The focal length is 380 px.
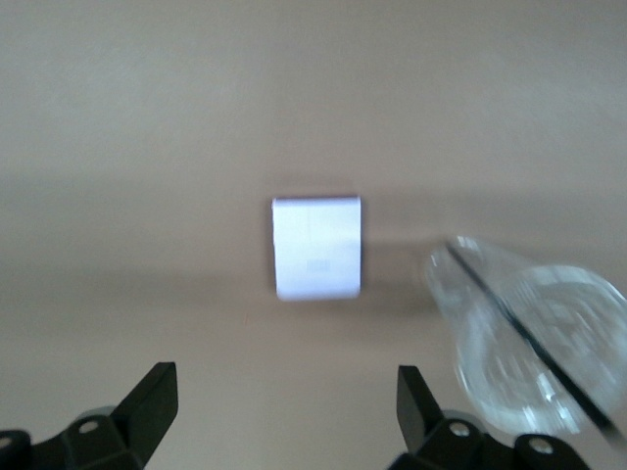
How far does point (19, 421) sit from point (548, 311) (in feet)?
1.605

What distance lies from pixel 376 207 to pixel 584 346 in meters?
0.179

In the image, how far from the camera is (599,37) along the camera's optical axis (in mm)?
299

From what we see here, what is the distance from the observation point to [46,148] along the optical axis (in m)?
0.316

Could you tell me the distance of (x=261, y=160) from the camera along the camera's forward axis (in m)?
0.321

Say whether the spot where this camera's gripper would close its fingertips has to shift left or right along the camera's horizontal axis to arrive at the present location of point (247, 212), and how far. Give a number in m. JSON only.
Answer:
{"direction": "left", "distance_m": 0.049}

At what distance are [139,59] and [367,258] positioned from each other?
0.252 metres

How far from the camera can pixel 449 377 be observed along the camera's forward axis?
0.376 m

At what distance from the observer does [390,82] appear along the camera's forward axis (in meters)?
0.307

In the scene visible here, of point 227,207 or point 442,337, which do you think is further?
point 442,337

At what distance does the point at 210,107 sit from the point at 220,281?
0.152 metres

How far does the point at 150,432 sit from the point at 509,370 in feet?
0.631

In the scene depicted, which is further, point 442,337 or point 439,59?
point 442,337

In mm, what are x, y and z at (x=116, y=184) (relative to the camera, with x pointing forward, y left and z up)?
(325, 172, 45)

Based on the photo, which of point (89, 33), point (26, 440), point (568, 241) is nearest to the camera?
point (26, 440)

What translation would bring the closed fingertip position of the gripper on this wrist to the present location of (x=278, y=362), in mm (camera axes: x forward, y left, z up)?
(206, 26, -64)

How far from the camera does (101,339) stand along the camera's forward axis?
36.2 centimetres

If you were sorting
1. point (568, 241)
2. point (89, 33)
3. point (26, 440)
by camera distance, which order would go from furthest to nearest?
point (568, 241) > point (89, 33) > point (26, 440)

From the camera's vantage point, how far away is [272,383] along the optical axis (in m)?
0.376

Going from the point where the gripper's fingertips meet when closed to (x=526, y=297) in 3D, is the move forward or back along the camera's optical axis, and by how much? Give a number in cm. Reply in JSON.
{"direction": "forward", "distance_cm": 4.6}

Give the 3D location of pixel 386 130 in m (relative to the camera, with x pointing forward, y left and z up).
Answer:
(0.316, -0.059, 0.088)

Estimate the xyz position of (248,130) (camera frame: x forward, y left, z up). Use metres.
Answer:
(0.315, 0.056, 0.088)

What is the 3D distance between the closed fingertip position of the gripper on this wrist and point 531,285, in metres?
0.141

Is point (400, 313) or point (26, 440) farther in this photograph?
point (400, 313)

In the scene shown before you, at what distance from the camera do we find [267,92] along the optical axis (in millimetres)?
308

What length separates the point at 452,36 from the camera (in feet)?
0.979

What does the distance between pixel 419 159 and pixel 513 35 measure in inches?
4.68
